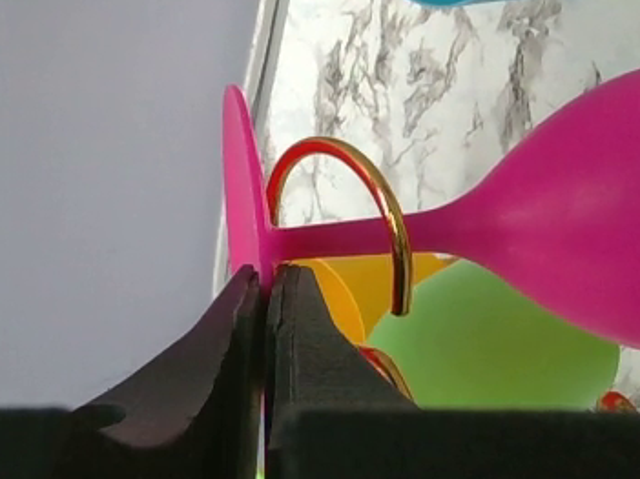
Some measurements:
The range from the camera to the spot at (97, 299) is 0.749 m.
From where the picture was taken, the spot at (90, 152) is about 0.633 m away.
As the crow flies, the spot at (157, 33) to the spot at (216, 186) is 0.202 m.
